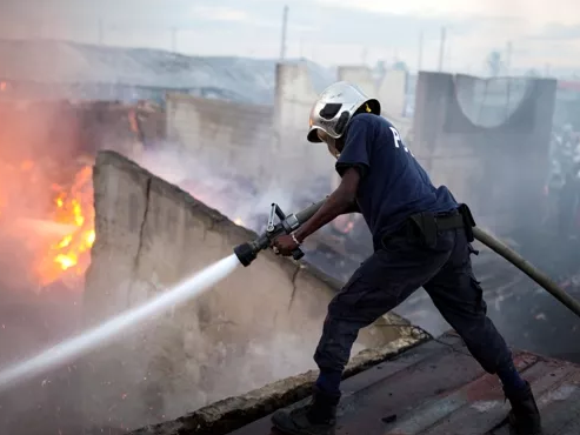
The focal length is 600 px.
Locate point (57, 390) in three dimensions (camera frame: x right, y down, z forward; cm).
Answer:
(-323, 241, 860)

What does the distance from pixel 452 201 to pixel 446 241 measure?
0.95 feet

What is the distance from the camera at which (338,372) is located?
3144mm

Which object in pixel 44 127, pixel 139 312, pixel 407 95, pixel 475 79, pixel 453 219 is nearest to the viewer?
pixel 453 219

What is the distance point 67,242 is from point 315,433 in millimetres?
9718

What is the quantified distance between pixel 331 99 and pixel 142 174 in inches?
176

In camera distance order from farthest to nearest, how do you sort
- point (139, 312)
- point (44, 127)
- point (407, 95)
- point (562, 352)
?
point (407, 95) → point (44, 127) → point (562, 352) → point (139, 312)

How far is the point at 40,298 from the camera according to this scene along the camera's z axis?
12.3 metres

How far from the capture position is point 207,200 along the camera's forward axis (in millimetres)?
16131

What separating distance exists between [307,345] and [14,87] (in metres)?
18.1

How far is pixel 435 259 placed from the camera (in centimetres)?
311

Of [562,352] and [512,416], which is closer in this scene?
[512,416]

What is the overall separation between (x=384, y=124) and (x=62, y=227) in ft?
40.9

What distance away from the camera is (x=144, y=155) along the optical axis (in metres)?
20.8

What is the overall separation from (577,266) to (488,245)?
35.9 feet

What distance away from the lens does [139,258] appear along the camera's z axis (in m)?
7.45

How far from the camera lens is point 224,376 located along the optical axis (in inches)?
244

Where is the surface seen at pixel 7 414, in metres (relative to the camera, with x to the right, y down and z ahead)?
(-3.95, 2.76, 8.73)

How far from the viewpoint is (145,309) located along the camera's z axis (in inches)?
286

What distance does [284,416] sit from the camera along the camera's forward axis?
3.23 m

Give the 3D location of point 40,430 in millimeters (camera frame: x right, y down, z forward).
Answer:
(-3227, 2771, 8052)
